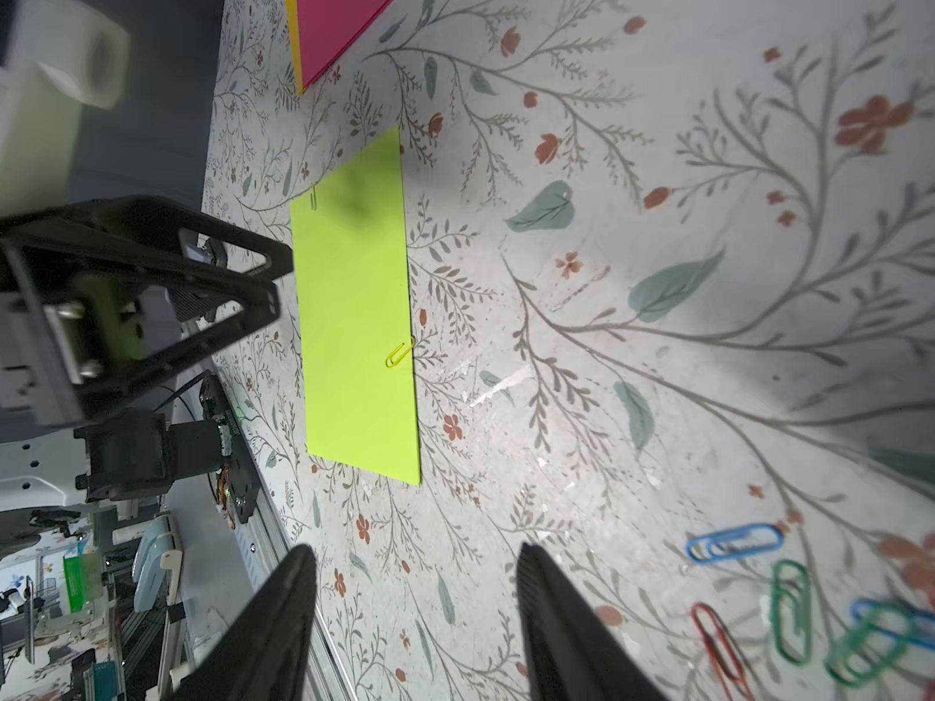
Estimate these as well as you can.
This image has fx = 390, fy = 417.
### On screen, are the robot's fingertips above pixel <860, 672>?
yes

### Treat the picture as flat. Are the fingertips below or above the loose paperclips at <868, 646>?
above

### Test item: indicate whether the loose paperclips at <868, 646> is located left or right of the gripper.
right

